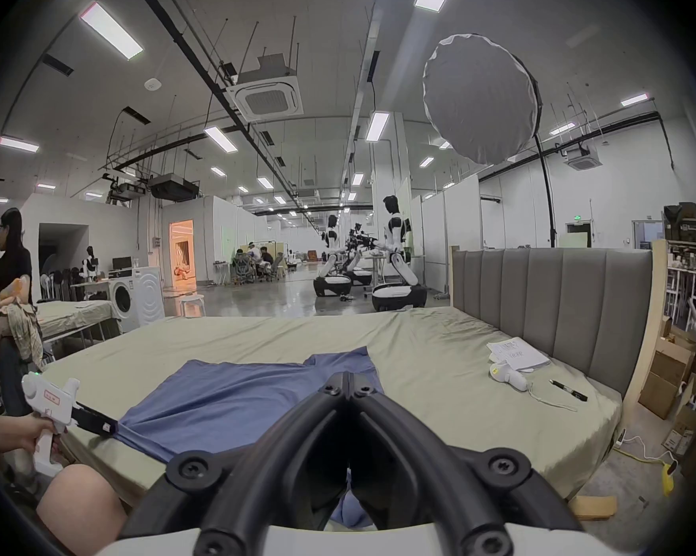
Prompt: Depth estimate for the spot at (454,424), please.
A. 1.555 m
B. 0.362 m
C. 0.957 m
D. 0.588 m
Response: B.

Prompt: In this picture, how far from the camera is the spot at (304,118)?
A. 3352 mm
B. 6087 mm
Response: B.

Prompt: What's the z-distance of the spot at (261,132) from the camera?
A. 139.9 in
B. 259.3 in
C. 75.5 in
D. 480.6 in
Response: B.

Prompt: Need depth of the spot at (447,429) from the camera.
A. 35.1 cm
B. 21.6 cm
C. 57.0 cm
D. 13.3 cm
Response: A.

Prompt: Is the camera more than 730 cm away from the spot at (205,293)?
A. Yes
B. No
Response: B.

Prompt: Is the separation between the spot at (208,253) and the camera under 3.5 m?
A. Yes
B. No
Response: B.

